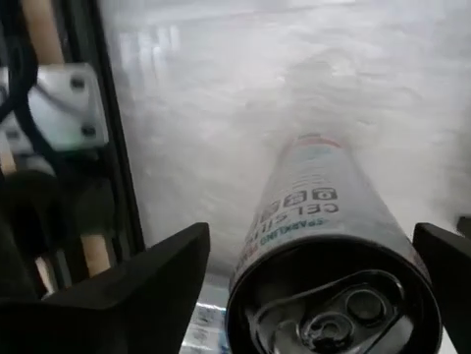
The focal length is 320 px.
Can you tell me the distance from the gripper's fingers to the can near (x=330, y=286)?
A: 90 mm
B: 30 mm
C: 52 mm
B
